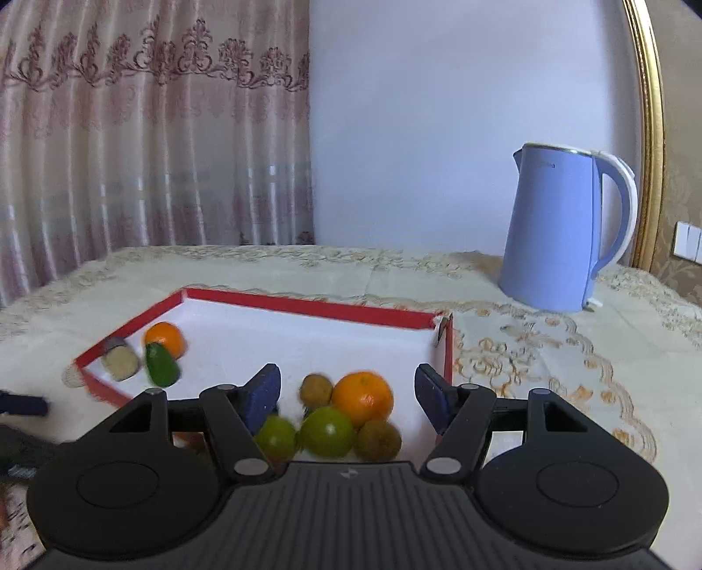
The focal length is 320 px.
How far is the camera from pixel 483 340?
0.334m

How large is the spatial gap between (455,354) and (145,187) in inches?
37.86

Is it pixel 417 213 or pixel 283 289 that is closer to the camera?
pixel 283 289

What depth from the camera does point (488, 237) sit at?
1.030 meters

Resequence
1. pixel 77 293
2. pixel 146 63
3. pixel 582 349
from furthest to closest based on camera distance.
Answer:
pixel 146 63, pixel 77 293, pixel 582 349

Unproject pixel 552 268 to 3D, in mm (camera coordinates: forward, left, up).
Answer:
(382, -277, 32)

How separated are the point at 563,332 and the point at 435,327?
0.180 meters

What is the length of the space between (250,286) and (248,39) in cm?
109.6

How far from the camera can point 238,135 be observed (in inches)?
41.42

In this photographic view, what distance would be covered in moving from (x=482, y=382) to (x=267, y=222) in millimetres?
1162

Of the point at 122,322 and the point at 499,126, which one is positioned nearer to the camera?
the point at 122,322

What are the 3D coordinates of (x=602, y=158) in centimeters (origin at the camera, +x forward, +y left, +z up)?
(30.5, -33.2, 17.3)

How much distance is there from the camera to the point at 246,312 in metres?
0.361

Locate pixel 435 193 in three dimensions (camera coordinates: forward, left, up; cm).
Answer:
(107.6, -30.5, 34.2)

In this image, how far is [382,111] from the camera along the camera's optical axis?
1.065m

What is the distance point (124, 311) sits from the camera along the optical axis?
0.396 meters

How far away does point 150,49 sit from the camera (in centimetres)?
64.9

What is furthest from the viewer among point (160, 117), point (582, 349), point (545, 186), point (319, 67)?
point (319, 67)

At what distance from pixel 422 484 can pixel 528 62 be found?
1139 mm

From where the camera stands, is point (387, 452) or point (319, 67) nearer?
point (387, 452)

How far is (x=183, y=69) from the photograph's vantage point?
2.581ft

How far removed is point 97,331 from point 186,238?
741 mm

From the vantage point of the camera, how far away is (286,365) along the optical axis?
0.957ft
